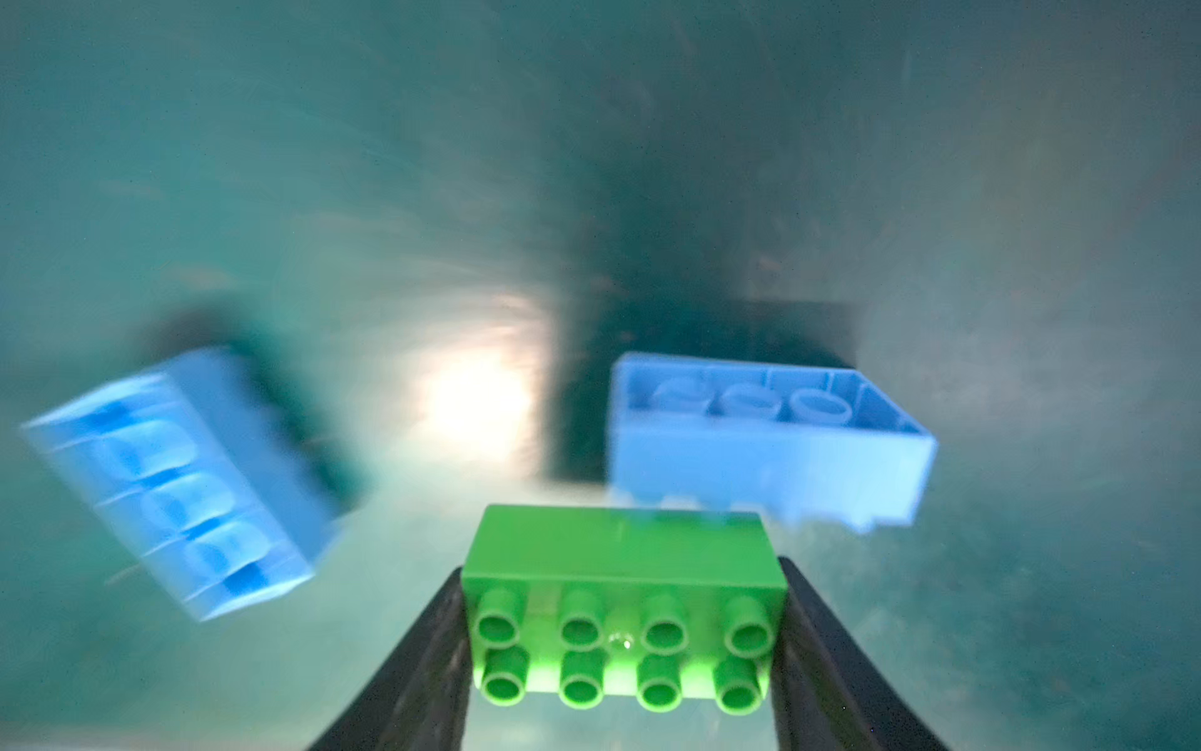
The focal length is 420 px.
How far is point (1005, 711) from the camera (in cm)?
15.1
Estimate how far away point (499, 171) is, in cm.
10.0
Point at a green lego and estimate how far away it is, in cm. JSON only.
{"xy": [619, 601], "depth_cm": 8.2}
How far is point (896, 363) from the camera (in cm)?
11.1
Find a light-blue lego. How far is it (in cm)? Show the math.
Pixel: (169, 447)
Edges: (122, 379), (263, 600)
Size in pixels = √((263 − 122)² + (600 − 379)²) = 262 px
Actual size ≈ 6.4 cm
Distance from the camera = focal length × actual size / size in pixels = 420 × 6.4 / 262 = 10.3 cm
